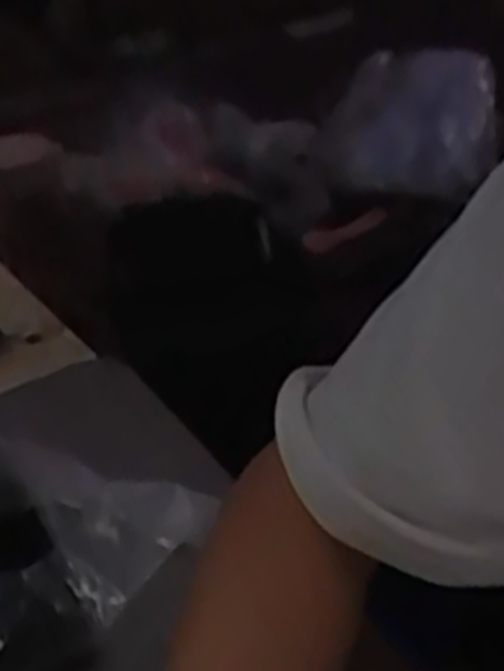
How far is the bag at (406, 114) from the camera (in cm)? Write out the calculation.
Endpoints: (318, 137), (496, 136)
Actual size ≈ 20.4 cm
Size in pixels = √((496 - 318)² + (137 - 136)²) = 178 px
Focal length ≈ 1110 px
Depth = focal length × actual size / size in pixels = 1110 × 20.4 / 178 = 127.2 cm
